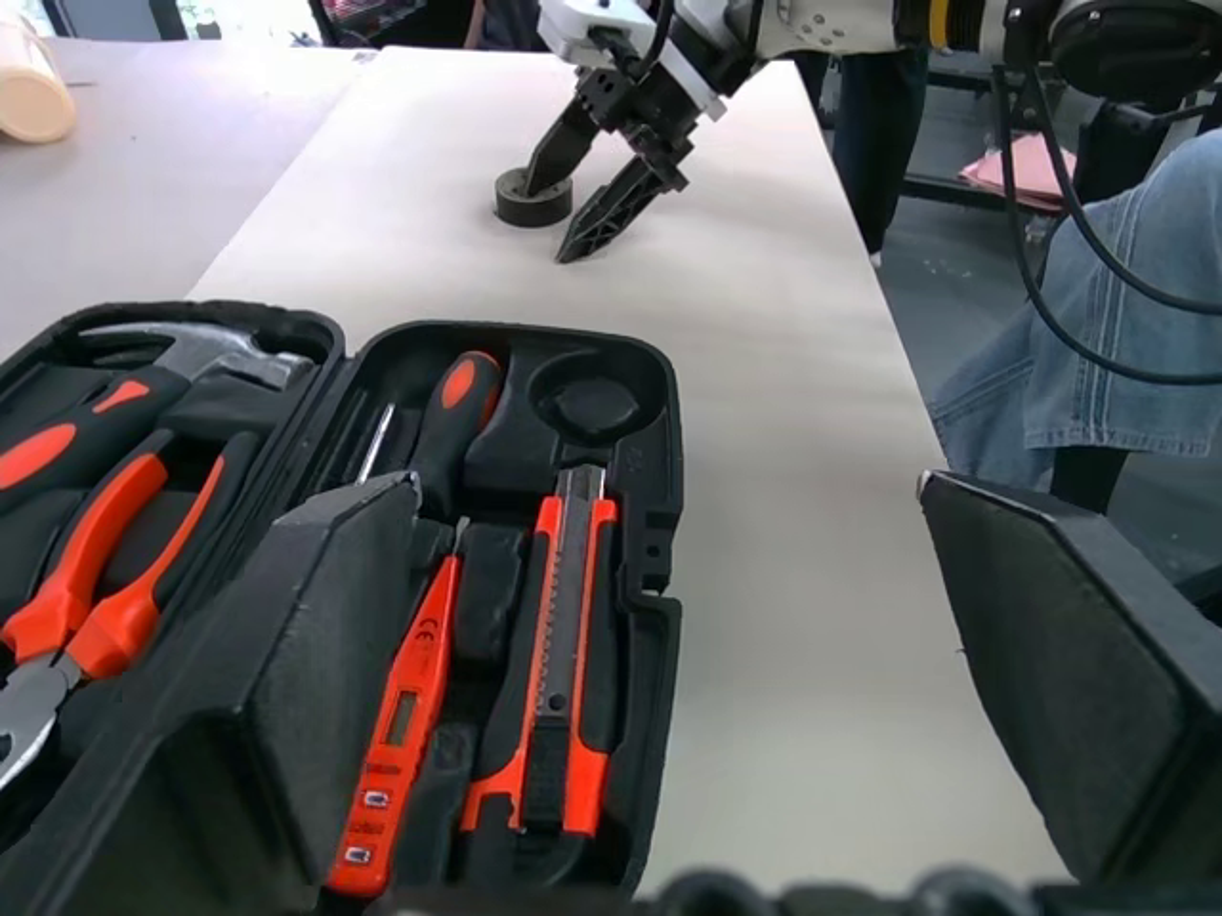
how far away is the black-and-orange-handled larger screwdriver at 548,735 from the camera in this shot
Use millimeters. 215 mm
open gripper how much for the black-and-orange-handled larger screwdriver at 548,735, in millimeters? 33 mm
